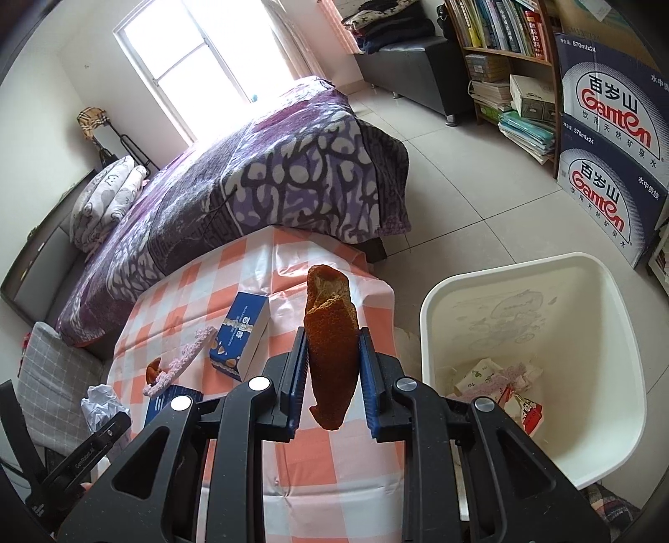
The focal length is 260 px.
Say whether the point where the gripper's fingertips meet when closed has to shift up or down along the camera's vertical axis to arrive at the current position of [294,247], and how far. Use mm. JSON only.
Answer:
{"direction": "up", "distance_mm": 75}

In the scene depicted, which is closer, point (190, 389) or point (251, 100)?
point (190, 389)

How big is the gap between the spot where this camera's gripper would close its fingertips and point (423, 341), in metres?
0.112

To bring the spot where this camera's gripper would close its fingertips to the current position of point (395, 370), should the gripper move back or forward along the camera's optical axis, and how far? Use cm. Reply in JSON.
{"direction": "back", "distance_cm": 4.3}

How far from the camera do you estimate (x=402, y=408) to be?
7.0cm

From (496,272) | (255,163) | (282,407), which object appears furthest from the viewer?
(255,163)

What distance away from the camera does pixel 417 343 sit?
0.418 metres

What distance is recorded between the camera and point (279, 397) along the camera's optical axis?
0.241 feet

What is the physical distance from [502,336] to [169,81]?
115.74 inches

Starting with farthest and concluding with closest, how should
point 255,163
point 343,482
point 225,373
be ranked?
point 255,163
point 225,373
point 343,482

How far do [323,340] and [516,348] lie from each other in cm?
37.8

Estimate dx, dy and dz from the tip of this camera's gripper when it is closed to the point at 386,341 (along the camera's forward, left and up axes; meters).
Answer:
(0.120, -0.051, -0.033)

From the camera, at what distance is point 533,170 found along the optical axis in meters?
0.592

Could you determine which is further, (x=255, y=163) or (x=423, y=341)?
(x=255, y=163)

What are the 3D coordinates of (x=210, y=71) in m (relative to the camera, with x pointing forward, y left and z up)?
(1.621, 1.152, 1.867)

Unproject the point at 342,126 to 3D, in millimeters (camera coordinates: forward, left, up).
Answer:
(402, -14, 258)

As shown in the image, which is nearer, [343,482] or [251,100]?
[343,482]

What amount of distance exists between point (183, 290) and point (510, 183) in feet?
2.884

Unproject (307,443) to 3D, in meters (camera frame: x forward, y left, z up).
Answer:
(0.192, 0.024, -0.152)

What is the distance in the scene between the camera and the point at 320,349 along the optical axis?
0.106m

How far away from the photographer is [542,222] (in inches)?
19.20

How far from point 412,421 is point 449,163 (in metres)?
0.893

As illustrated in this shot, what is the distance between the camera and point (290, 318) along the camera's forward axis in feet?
0.958

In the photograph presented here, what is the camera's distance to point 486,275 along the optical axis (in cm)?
21.8

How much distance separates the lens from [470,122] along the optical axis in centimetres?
88.6

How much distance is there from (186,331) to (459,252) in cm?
57.5

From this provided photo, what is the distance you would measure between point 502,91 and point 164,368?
117.8 cm
